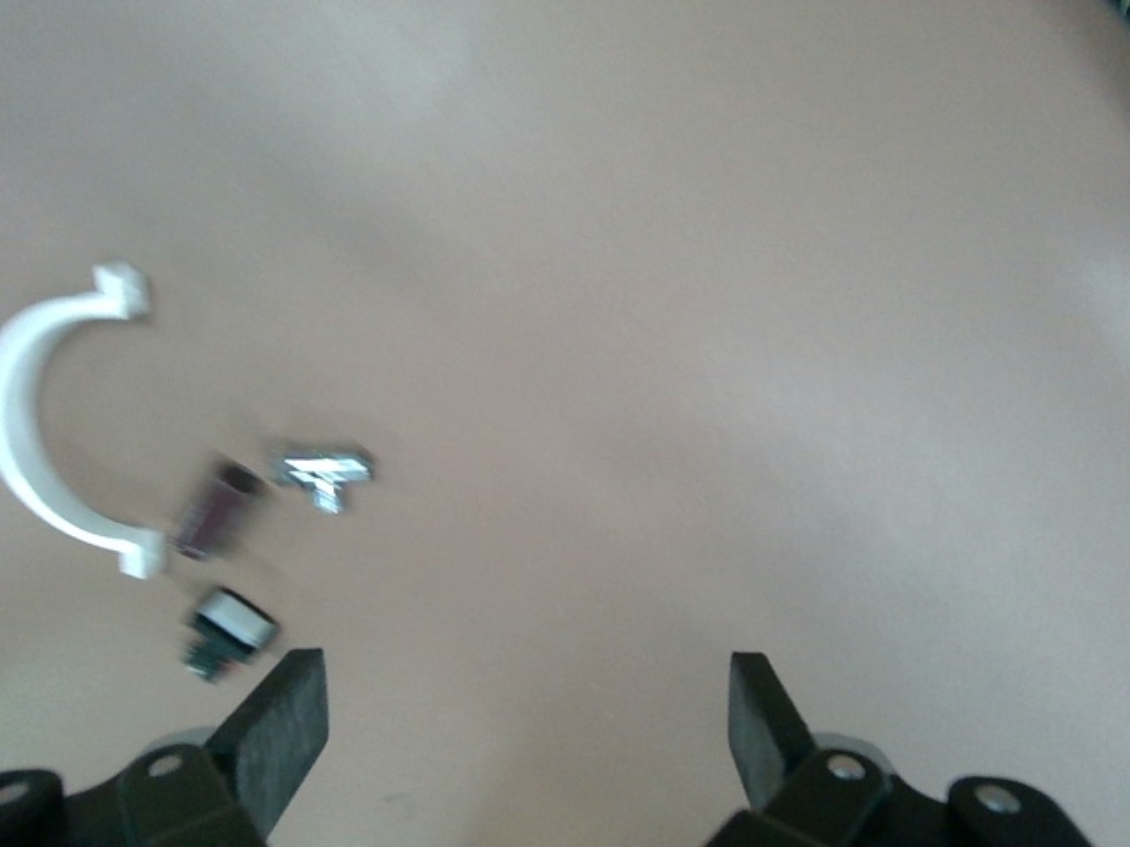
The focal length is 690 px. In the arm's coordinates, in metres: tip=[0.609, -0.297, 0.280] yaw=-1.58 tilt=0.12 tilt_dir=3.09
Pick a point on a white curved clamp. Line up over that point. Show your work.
White curved clamp: pixel (29, 336)
Going straight down, the gripper lands at: (556, 435)
Gap right in the picture ≈ -0.321 m
Gap up in the picture ≈ 0.071 m
Picture right, in the arm's axes = (cos(yaw), sin(yaw)) = (cos(-1.58), sin(-1.58)) = (-0.009, -1.000)
Picture up, in the arm's axes = (-sin(yaw), cos(yaw)) = (1.000, -0.009)
Move = gap right × picture right + gap up × picture up = -0.321 × (-0.009, -1.000) + 0.071 × (1.000, -0.009) = (0.074, 0.320) m
New position = tip + move = (0.609, -0.297) + (0.074, 0.320) = (0.683, 0.023) m
Distance to move = √(0.074² + 0.320²) = 0.328 m
Lined up before moving (within 0.02 m)? 0.328 ≥ 0.02, so no
